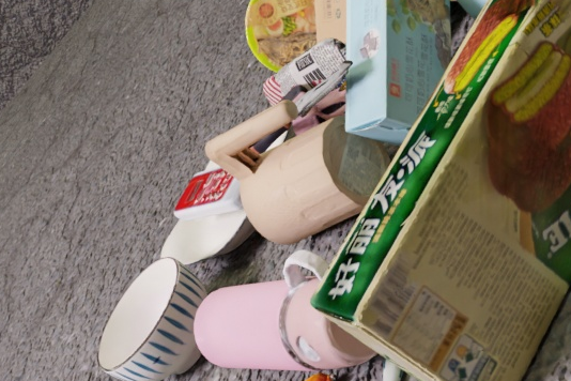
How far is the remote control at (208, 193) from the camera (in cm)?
97.2
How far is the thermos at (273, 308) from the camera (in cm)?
71.4
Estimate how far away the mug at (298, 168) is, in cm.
81.2
